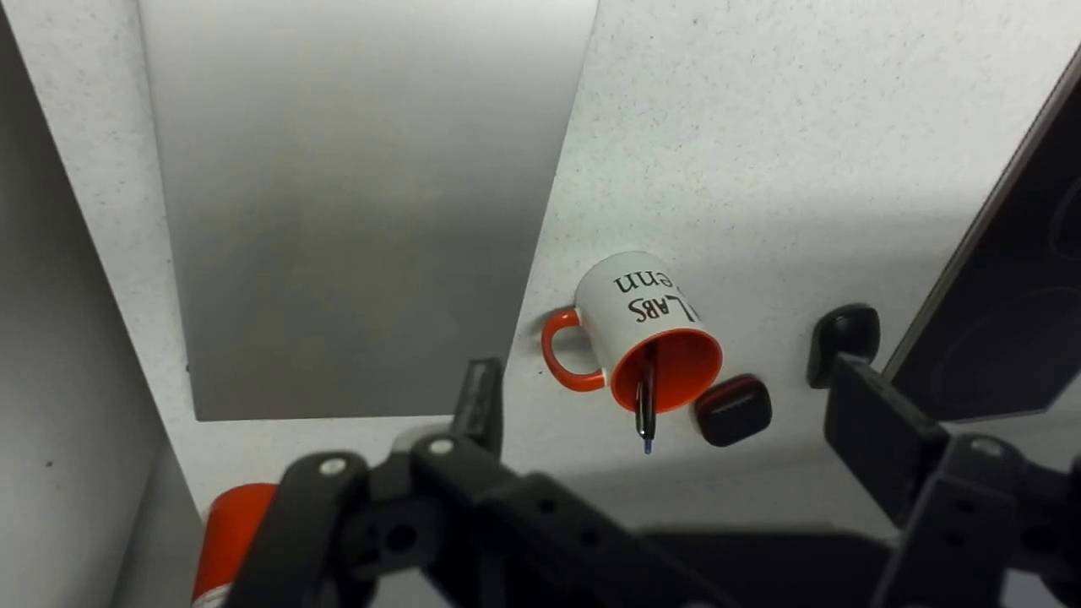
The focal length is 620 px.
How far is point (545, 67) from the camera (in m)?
0.370
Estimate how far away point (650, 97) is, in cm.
41.5
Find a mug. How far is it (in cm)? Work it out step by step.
Location: (632, 311)
Opposite edges: (581, 280), (670, 409)
Apparent span = √((670 − 581)² + (409 − 280)²) = 157 px
Physical span ≈ 12.1 cm
Distance from the camera = focal length × physical span ÷ apparent span = 620 × 12.1 ÷ 157 = 47.8 cm
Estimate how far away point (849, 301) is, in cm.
57.4
